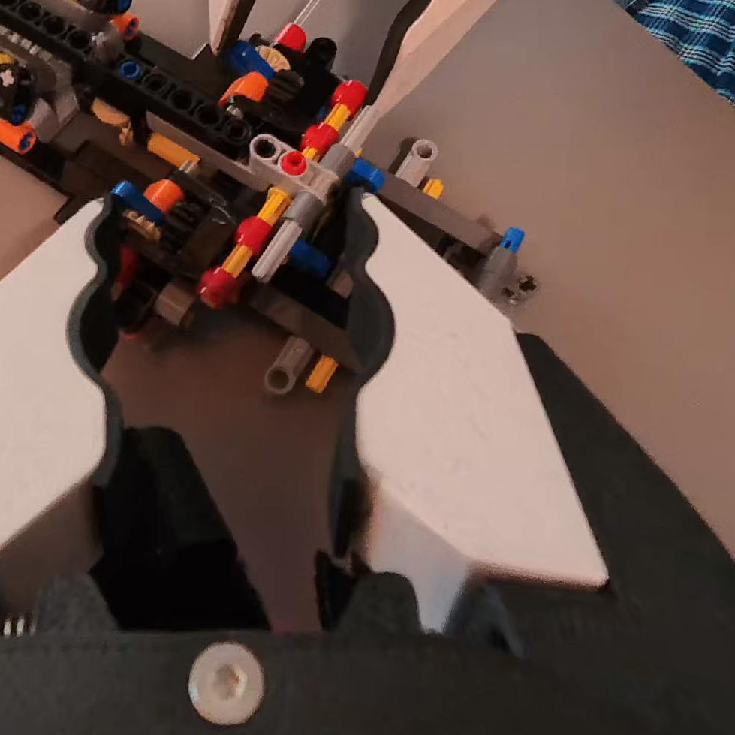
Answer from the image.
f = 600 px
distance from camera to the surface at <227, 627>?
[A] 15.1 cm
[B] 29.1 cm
A

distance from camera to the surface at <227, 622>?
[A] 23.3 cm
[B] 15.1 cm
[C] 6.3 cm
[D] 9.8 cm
B

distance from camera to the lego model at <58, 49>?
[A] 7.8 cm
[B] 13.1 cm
B

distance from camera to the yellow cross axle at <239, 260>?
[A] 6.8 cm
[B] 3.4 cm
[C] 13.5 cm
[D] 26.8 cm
C

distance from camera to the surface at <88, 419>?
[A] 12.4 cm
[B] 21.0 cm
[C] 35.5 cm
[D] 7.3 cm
D

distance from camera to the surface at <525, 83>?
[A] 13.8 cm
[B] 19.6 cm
B

